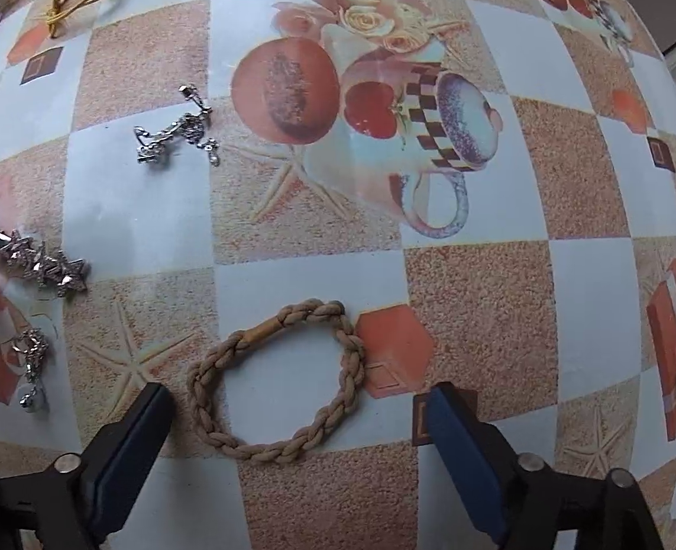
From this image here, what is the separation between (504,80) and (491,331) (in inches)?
4.50

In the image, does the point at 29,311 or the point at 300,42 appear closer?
the point at 29,311

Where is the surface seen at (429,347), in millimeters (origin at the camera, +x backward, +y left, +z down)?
(-122, -32, 25)

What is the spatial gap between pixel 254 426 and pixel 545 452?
0.401 ft

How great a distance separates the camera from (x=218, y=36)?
12.5 cm

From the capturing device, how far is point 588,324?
133mm

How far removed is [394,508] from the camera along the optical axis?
4.50 inches

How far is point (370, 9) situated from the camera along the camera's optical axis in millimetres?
136

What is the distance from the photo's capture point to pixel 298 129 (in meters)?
0.12

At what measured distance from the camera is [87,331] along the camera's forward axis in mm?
107

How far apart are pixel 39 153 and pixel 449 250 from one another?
0.17 m

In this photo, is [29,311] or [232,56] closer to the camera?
[29,311]

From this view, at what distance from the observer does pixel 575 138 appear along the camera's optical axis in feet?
0.47

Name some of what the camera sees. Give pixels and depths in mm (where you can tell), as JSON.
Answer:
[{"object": "braided rope bracelet", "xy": [277, 380]}, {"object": "counter", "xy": [485, 273], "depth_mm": 128}]

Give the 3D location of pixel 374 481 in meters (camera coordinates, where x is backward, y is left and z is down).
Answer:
(-0.115, -0.015, 0.073)

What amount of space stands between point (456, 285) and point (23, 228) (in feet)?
0.56

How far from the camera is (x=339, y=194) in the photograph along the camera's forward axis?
124 millimetres

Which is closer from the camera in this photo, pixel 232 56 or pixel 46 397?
pixel 46 397
